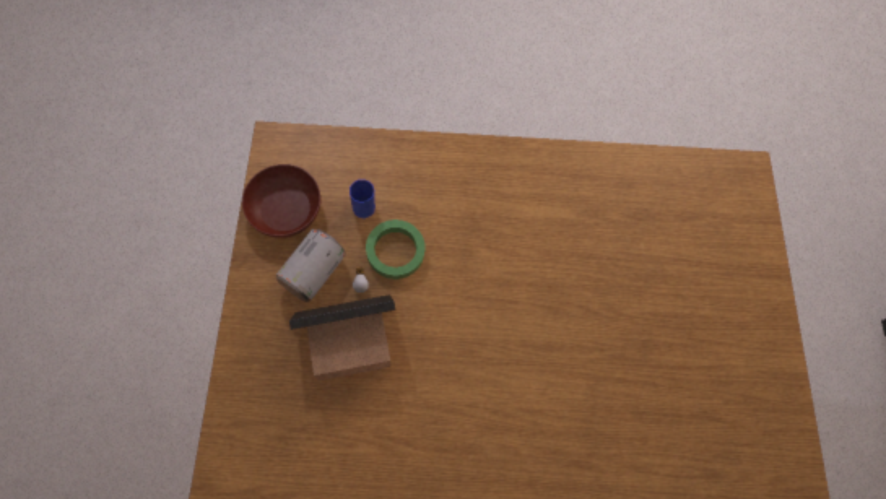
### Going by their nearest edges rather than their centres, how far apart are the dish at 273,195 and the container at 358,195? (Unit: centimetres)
approx. 5.4 cm

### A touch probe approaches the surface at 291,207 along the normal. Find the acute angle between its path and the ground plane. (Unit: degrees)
approx. 90°

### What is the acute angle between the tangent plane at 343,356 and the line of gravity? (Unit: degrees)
approx. 90°

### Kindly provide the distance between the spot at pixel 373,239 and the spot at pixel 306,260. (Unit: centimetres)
approx. 13.3 cm

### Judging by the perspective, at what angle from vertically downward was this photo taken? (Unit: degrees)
approx. 20°

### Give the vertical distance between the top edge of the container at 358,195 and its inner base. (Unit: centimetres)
approx. 6.7 cm

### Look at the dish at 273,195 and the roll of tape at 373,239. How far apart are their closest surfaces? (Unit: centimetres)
approx. 10.0 cm

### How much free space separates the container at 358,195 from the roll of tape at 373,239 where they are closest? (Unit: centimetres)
approx. 3.0 cm

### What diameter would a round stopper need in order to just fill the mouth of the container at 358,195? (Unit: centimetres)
approx. 4.2 cm

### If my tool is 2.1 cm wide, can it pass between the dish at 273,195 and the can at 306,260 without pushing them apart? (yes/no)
no

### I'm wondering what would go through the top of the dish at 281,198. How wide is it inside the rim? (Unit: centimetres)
approx. 13.8 cm

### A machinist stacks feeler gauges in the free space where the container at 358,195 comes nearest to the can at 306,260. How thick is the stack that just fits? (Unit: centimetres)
approx. 7.6 cm

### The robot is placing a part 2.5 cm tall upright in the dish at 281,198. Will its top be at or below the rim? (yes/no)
yes

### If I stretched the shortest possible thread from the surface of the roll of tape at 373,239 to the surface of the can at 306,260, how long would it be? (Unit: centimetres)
approx. 3.8 cm

